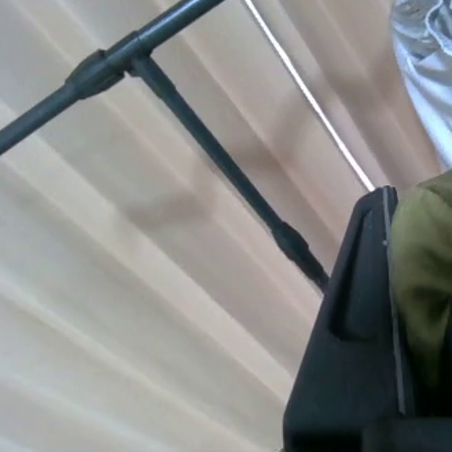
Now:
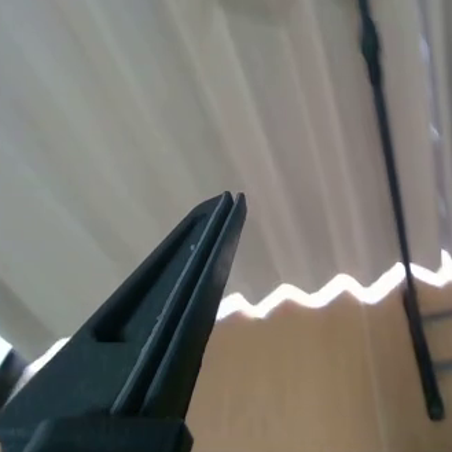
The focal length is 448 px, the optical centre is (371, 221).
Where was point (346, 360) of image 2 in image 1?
out of view
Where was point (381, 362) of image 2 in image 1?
out of view
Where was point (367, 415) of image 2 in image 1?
out of view
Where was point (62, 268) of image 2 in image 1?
out of view
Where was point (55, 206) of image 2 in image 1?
out of view
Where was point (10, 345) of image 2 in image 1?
out of view
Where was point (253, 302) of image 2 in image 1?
out of view
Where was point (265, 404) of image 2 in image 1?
out of view
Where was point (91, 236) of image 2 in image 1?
out of view
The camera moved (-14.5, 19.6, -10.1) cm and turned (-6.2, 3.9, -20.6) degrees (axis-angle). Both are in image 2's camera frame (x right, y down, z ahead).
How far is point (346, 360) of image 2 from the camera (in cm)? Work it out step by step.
Same point in image 1: out of view, so can't triangulate
Estimated depth ~ 109.8 cm
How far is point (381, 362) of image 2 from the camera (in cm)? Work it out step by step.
Same point in image 1: out of view, so can't triangulate
Estimated depth ~ 107.8 cm
